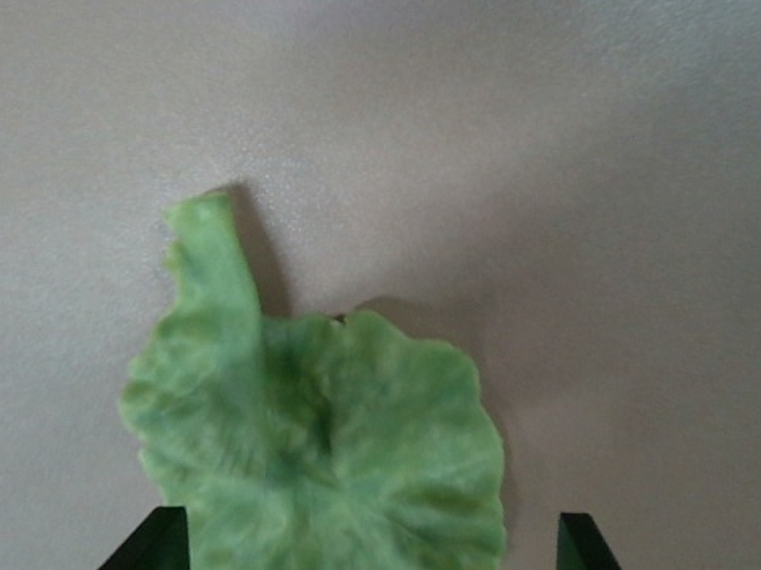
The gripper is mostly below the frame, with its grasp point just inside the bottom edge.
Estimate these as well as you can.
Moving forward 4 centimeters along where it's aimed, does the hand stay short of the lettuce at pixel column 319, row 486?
No.

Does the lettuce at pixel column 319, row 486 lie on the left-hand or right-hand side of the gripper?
left

